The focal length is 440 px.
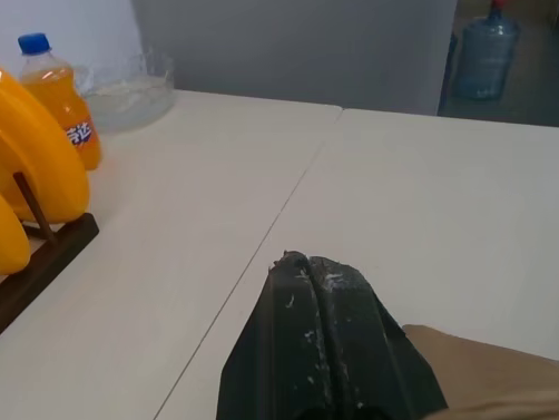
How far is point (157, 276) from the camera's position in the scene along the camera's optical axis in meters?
0.362

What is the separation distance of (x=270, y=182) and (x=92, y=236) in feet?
0.598

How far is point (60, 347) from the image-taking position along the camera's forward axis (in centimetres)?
31.2

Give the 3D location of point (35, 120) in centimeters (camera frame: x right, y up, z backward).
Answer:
(-17.4, 6.3, -31.1)

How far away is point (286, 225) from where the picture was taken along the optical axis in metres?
0.404

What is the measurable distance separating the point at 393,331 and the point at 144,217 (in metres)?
0.387

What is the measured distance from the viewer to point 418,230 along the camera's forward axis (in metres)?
0.387

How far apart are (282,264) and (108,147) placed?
521 millimetres

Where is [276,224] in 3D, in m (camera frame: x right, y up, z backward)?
(-0.003, -0.014, -0.406)

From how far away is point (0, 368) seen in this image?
301 millimetres

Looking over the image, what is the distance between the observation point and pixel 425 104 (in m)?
0.695

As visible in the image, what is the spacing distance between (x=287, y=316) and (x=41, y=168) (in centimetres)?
32.1

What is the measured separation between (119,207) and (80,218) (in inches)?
1.88

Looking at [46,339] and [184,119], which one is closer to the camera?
[46,339]

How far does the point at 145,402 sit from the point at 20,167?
197mm

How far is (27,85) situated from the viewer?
0.434 meters

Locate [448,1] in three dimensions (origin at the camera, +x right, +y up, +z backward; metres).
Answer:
(0.226, 0.279, -0.603)

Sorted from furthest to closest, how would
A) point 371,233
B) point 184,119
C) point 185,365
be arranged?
point 184,119, point 371,233, point 185,365

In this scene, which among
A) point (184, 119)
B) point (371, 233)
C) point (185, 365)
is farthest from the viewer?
point (184, 119)

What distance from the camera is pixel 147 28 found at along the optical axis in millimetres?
720

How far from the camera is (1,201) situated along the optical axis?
28.4 cm

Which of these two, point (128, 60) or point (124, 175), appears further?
point (128, 60)
